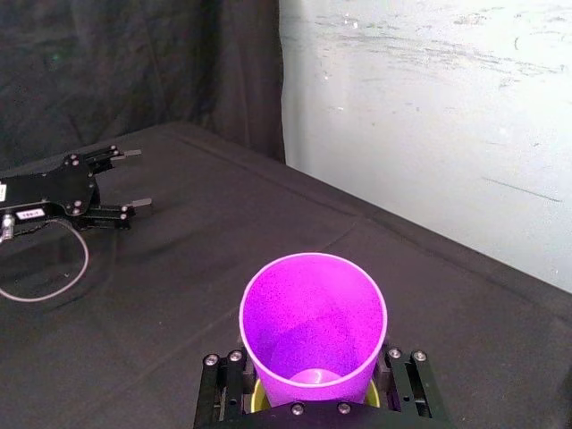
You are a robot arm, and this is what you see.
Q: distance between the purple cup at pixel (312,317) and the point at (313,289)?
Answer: My estimate is 17 millimeters.
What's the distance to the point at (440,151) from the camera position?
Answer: 661 millimeters, roughly.
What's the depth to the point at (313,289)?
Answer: The depth is 176 millimeters.
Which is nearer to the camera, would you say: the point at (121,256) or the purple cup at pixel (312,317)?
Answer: The purple cup at pixel (312,317) is closer to the camera.
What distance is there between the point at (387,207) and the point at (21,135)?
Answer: The distance is about 771 millimeters.
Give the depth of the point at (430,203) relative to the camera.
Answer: It's about 727 millimeters away.
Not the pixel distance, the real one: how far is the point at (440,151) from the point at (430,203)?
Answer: About 116 millimeters, straight-line.
